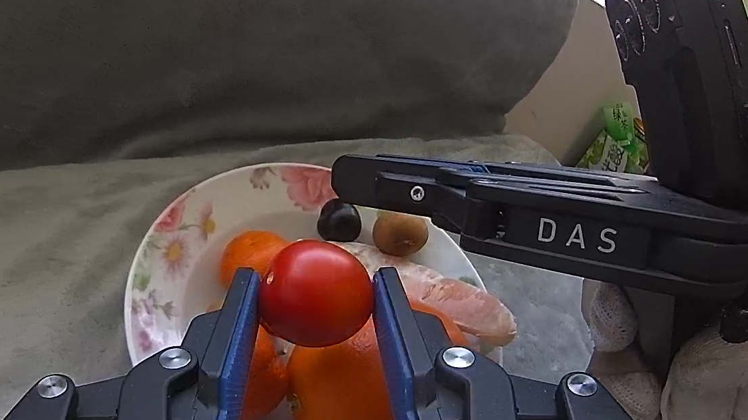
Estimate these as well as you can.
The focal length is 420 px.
Question: Cropping in from just one edge, from which edge, top or bottom, would the tomato located at (315,297) survive longer than the green packet located at (620,148)?
Answer: Top.

Question: If the robot finishes with the green packet located at (620,148) and moves on to the tomato located at (315,297), is its sideways motion in the image to the left or right?
Answer: Left.

Question: Suppose an object were set at the exact midpoint of the green packet located at (620,148) and the tomato located at (315,297). Would it show up left of the green packet located at (620,148) in the image?
Answer: Yes.

Question: At a constant speed, which of the green packet located at (620,148) or the tomato located at (315,297) would the camera reach later if heading straight for it?
Answer: The green packet.

